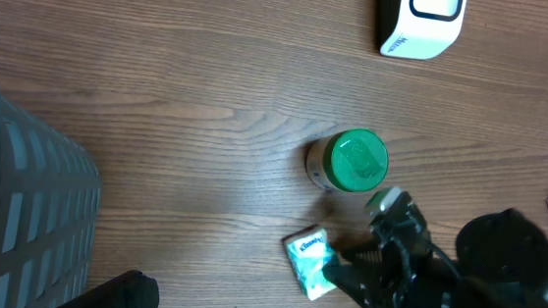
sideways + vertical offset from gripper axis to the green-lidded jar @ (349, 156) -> 4.9 cm to the right, then 5.0 cm down
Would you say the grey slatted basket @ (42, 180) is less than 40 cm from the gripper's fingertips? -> yes
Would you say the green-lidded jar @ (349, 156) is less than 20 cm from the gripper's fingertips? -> no
